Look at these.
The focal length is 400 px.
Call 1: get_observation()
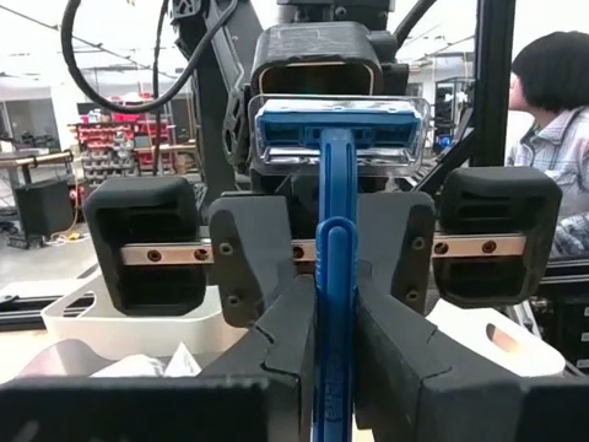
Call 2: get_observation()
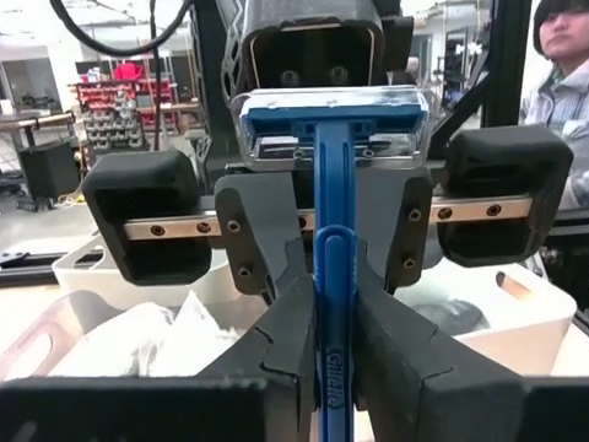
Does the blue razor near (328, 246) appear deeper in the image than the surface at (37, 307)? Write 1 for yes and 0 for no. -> 0
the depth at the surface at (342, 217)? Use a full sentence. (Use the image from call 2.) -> Measured from the camera, the surface at (342, 217) is 0.3 feet away.
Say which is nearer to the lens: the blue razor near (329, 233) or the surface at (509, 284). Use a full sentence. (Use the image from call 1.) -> Of the two, the blue razor near (329, 233) and the surface at (509, 284), the one nearest the camera is the blue razor near (329, 233).
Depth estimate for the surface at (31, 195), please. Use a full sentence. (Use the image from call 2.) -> In camera coordinates, the surface at (31, 195) has a depth of 12.2 feet.
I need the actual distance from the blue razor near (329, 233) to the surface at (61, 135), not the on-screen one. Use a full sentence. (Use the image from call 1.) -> The blue razor near (329, 233) and the surface at (61, 135) are 17.8 feet apart.
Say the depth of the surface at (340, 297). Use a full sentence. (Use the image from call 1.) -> Looking through the camera, the surface at (340, 297) is about 0.3 feet away.
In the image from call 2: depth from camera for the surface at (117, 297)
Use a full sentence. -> The camera depth at the surface at (117, 297) is 1.2 feet.
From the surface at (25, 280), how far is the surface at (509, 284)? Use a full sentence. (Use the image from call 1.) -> In the real scene, the surface at (25, 280) and the surface at (509, 284) are separated by 11.3 feet, point to point.
